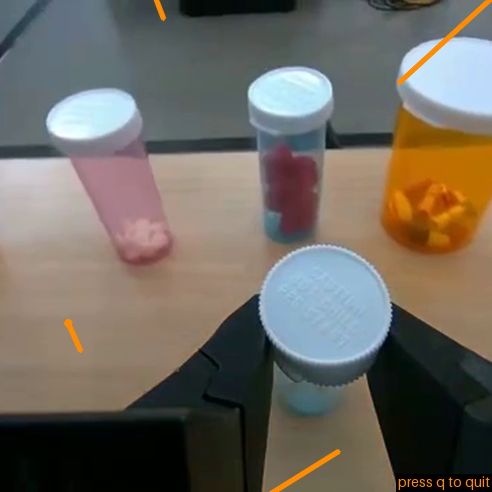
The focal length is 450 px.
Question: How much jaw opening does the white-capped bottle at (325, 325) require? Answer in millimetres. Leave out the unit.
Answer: 24

